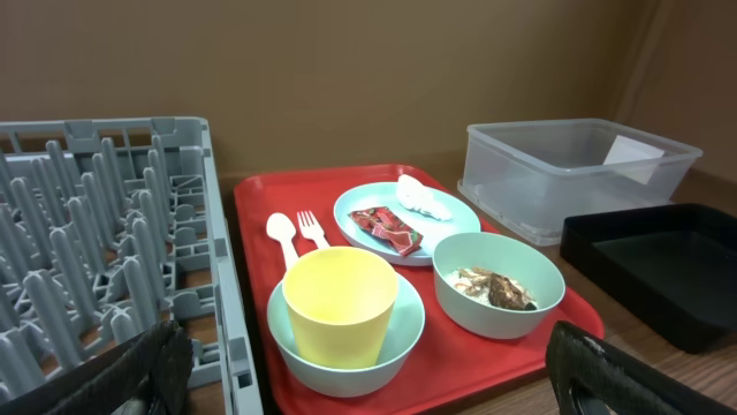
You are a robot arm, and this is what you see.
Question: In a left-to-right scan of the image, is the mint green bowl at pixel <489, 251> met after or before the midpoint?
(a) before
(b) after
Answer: b

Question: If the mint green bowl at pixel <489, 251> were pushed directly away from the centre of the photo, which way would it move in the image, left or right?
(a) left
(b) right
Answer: b

